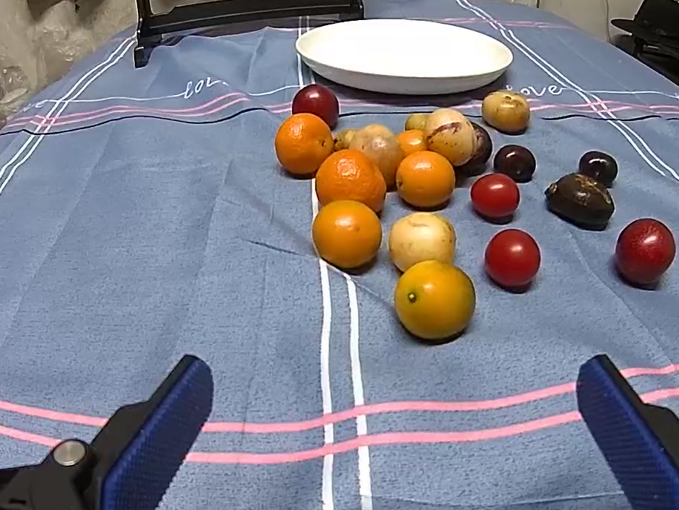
<question>From the camera's view, would pushing the red fruit at (646, 248) on its right side make it slide toward the yellow-orange round fruit at (345, 231)?</question>
<answer>Yes.</answer>
<question>Suppose the picture is mirrored left-to-right. Is the red fruit at (646, 248) then to the left or right of the yellow-orange round fruit at (345, 231)?</question>
<answer>Left.</answer>
